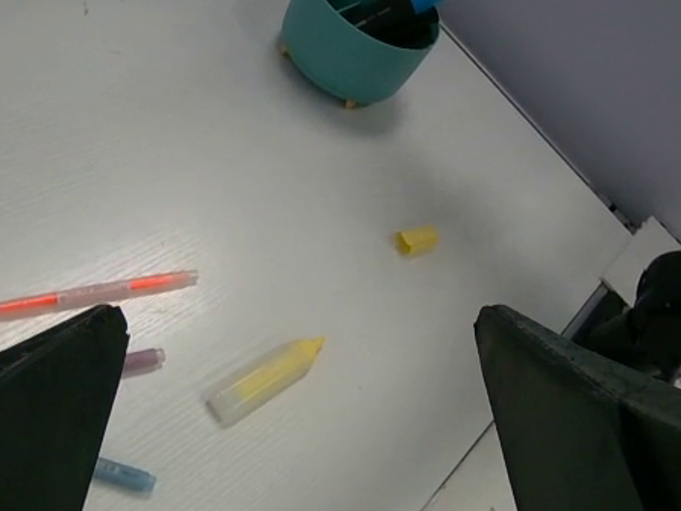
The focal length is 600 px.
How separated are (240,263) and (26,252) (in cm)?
15.2

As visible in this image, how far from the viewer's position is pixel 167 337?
0.405m

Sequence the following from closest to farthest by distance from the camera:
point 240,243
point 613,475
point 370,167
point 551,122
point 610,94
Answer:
point 613,475, point 240,243, point 370,167, point 610,94, point 551,122

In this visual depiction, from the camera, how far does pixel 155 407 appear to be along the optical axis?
1.237ft

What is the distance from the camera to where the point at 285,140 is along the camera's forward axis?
21.96 inches

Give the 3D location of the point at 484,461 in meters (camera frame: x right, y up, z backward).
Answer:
(0.115, -0.165, -0.477)

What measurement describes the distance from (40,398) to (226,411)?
0.968 ft

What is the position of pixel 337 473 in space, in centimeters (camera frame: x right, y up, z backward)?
(-0.2, -15.2, -41.4)

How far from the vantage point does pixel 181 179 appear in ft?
1.566

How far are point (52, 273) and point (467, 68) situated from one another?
1.963ft

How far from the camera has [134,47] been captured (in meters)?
0.527

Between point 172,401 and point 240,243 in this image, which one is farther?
point 240,243

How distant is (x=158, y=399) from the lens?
1.248 ft

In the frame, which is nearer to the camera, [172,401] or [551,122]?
[172,401]

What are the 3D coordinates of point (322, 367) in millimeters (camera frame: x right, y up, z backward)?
(-14, -85, -452)

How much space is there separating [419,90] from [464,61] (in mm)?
129

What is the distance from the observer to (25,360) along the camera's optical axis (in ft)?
0.336

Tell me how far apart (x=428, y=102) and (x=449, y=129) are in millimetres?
43

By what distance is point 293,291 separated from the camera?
0.475 meters

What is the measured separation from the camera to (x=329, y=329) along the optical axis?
0.472 m

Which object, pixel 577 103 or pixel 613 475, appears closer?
pixel 613 475

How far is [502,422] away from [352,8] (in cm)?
50.7

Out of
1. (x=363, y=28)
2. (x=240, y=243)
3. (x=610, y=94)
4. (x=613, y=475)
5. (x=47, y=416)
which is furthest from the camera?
(x=610, y=94)
